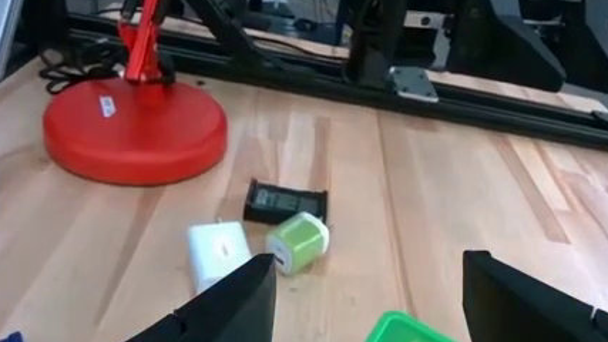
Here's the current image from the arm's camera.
Q: Give the range difference of point <440, 113> relative to point <242, 331>. In millimeters, please.
A: 474
Q: Which sits in front relative to the camera, point <590, 228> or point <234, 301>?
A: point <234, 301>
Q: What's the distance from my viewpoint to point <74, 73>? In millimeters, please.
A: 471
Q: Point <96, 248> or point <133, 83>, farther from camera?
A: point <133, 83>
